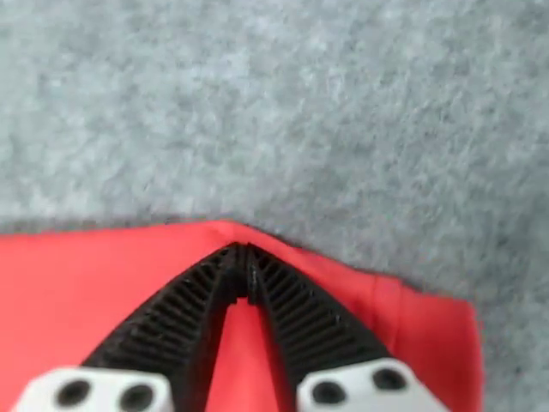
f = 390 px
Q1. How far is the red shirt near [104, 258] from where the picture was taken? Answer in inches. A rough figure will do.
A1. 5 inches.

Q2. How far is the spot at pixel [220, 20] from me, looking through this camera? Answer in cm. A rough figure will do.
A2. 11 centimetres.

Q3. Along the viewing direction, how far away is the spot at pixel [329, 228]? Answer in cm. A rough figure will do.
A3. 13 centimetres.

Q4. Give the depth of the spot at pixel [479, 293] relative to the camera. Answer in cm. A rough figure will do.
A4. 13 centimetres.

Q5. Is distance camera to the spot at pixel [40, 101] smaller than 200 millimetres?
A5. Yes.

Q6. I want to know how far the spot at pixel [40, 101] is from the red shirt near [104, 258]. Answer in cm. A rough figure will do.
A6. 5 centimetres.

